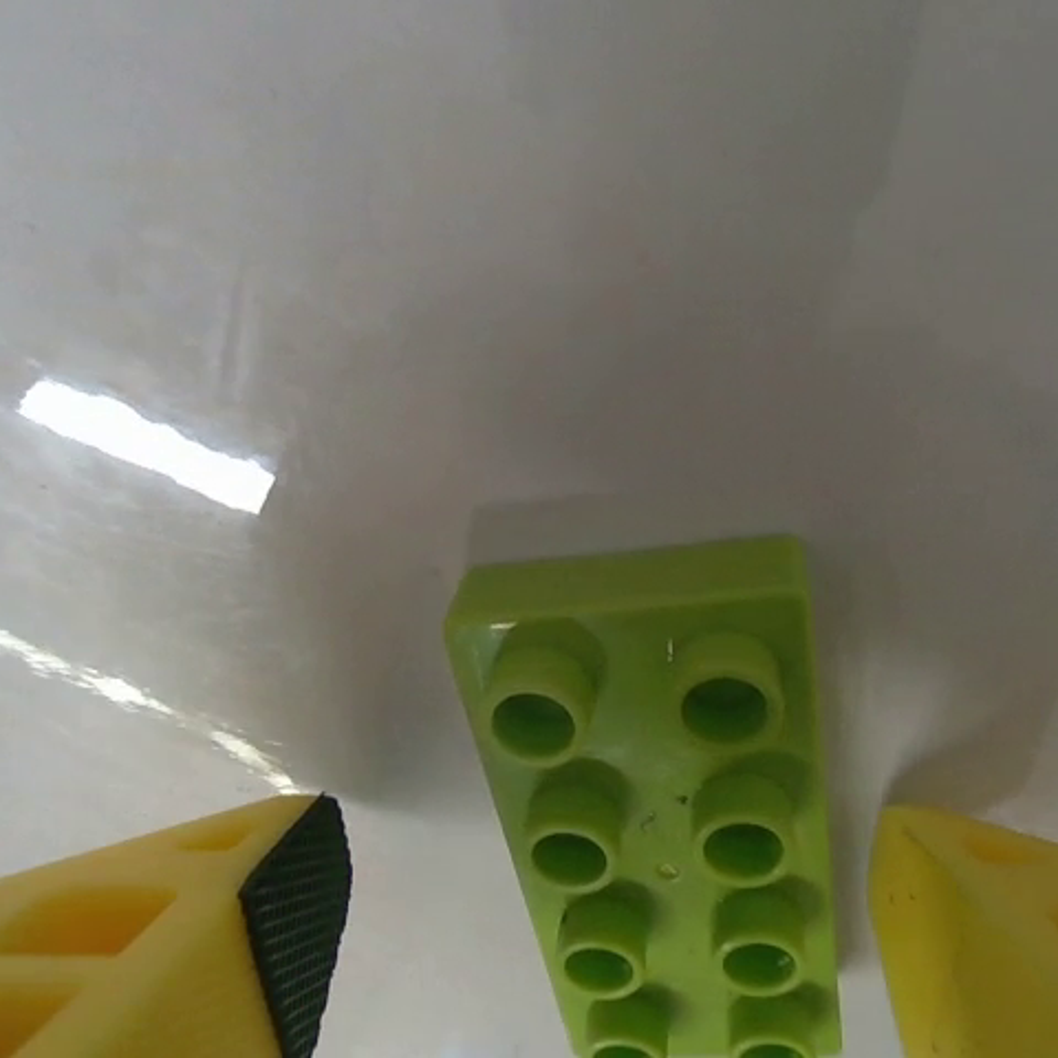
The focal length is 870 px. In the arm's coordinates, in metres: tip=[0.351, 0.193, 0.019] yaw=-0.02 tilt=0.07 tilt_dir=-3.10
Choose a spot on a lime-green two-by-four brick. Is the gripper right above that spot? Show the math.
Lime-green two-by-four brick: at (655, 805)
Spot straight below the gripper: (607, 838)
Offset right in the image ≈ 0.005 m
Offset up in the image ≈ 0.012 m
Image right, in the arm's axes = (cos(yaw), sin(yaw)) = (cos(-0.02), sin(-0.02)) = (1.000, -0.020)
Image up, in the arm's axes = (-sin(yaw), cos(yaw)) = (0.020, 1.000)
Move = offset right × image right + offset up × image up = 0.005 × (1.000, -0.020) + 0.012 × (0.020, 1.000) = (0.005, 0.012) m
New position = tip + move = (0.351, 0.193) + (0.005, 0.012) = (0.356, 0.205) m
Distance to move = √(0.005² + 0.012²) = 0.013 m
Lined up (within 0.02 m)? 0.013 < 0.02, so yes
